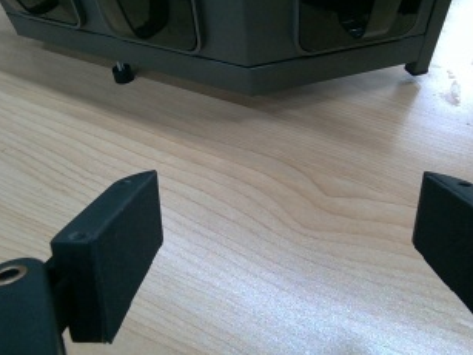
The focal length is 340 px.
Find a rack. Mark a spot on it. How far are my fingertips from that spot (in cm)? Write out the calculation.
Where the fingertips would meet: pixel (285, 191), depth ≈ 11.2 cm
Rack: pixel (241, 39), depth ≈ 18.1 cm
Forward = object depth - fingertip depth = 18.1 - 11.2 = 6.9 cm
Right of the fingertips ≈ -1.8 cm
Down from the fingertips ≈ -7.8 cm
Straight-line distance = √(forward² + right² + down²) = √(6.9² + (-1.8)² + (-7.8)²) = 10.6 cm
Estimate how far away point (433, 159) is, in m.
0.187
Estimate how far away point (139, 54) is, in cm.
23.3
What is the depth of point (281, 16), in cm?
17.9
